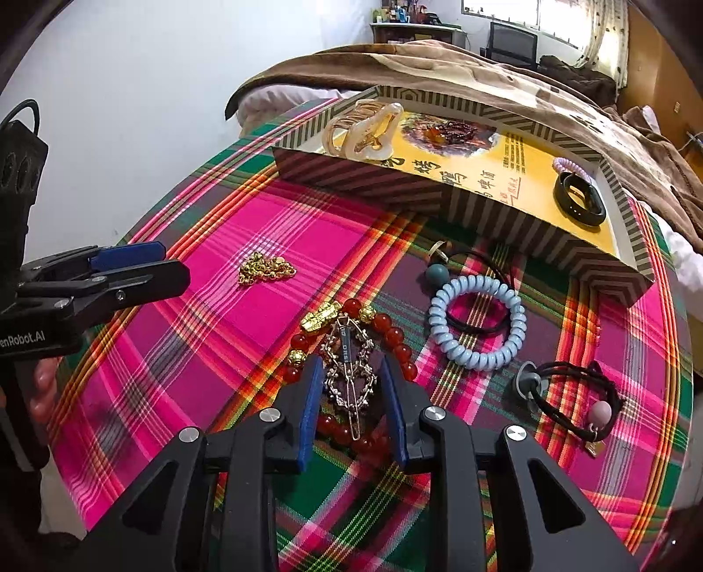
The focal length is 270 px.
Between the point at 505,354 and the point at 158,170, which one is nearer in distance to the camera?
the point at 505,354

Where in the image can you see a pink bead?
[599,415]

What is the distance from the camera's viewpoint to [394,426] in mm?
80

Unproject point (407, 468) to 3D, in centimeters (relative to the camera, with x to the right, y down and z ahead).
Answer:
(1.7, 5.0, 6.6)

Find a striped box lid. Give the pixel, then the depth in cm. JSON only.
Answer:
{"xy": [483, 211], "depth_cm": 15.0}

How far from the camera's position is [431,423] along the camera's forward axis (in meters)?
0.074

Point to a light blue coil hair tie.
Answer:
(477, 328)

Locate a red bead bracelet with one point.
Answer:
(389,330)

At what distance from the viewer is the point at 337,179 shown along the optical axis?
194 millimetres

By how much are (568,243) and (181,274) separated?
0.223 meters

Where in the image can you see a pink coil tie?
(571, 167)

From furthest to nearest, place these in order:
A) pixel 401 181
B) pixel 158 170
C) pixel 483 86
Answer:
pixel 158 170, pixel 483 86, pixel 401 181

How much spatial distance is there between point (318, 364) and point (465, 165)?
8.53 inches

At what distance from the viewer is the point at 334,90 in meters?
0.479

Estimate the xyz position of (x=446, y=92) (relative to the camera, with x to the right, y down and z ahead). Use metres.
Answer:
(0.227, -0.477, 0.473)

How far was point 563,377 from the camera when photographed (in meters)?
0.110

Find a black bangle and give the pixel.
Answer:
(578, 198)

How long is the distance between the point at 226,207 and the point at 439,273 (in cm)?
18.6

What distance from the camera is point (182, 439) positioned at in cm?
6.1

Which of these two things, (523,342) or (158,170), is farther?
(158,170)

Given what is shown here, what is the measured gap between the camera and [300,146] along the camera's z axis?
0.231m

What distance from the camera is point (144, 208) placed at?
947 mm

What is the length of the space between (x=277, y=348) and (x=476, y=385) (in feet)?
0.341
